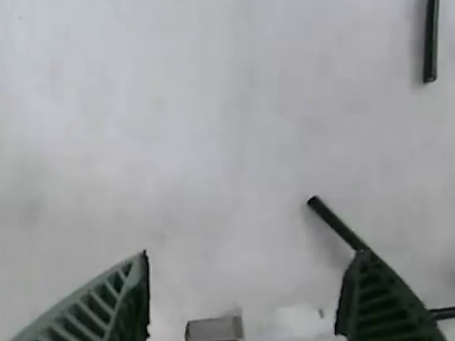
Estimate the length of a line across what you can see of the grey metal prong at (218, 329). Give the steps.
True span ≈ 1.8 cm
Edge pixels: (184, 333), (243, 327)
Span in pixels = √((243 − 184)² + (333 − 327)²) = 59 px
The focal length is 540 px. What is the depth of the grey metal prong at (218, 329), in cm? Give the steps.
Depth = focal length × true span / span in pixels = 540 × 1.8 / 59 = 16.5 cm
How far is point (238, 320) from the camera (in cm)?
16.3
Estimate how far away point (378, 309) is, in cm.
10.3
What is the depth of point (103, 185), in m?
0.172
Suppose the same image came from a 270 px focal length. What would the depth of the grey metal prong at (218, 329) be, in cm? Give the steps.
Depth = focal length × true span / span in pixels = 270 × 1.8 / 59 = 8.2 cm
